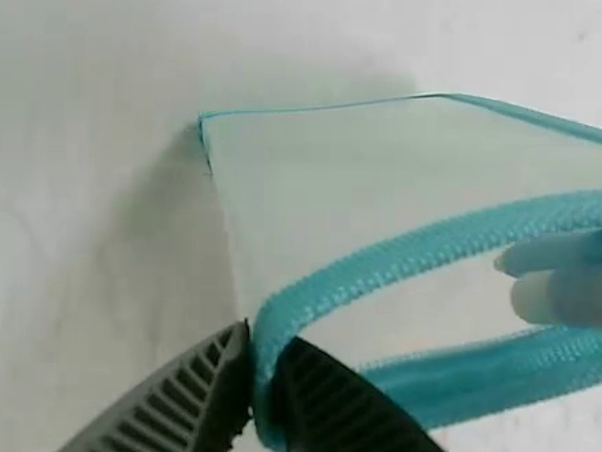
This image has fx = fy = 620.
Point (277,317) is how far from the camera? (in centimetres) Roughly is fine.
12 centimetres
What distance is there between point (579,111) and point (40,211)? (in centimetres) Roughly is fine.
29 centimetres
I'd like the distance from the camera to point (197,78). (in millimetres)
315 millimetres
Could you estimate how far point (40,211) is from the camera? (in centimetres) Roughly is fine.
30 centimetres
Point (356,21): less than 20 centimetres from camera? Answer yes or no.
No
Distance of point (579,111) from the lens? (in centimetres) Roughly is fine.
34 centimetres
